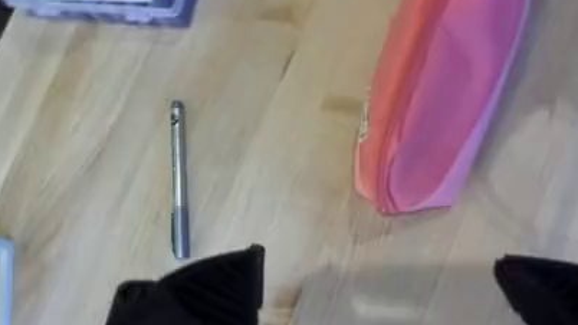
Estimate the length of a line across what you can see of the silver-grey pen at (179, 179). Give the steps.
Real size ≈ 14.2 cm
Edge pixels: (178, 101), (180, 258)
Size in the image = √((180 − 178)² + (258 − 101)²) = 157 px
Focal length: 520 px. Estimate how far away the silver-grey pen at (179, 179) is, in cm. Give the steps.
Distance = focal length × real size / size in the image = 520 × 14.2 / 157 = 47.0 cm
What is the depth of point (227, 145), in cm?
45.8
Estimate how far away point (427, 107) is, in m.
0.334
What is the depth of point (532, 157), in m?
0.386
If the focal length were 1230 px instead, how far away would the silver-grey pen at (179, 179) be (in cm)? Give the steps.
Distance = focal length × real size / size in the image = 1230 × 14.2 / 157 = 111.2 cm
